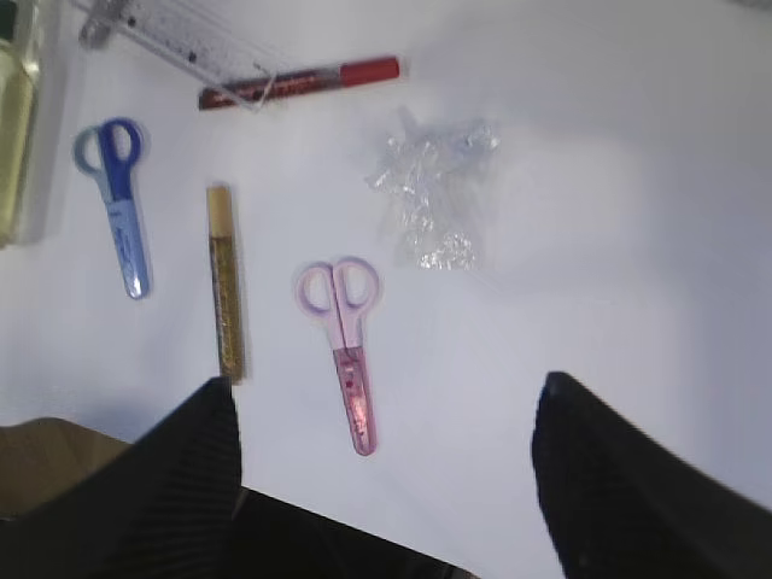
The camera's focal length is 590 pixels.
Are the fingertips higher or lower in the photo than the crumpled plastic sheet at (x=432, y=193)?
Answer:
lower
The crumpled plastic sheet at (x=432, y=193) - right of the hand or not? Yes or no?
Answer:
yes
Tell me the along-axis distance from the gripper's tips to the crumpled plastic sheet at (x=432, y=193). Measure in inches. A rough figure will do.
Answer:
9
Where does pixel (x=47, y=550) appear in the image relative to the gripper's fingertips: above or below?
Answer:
below
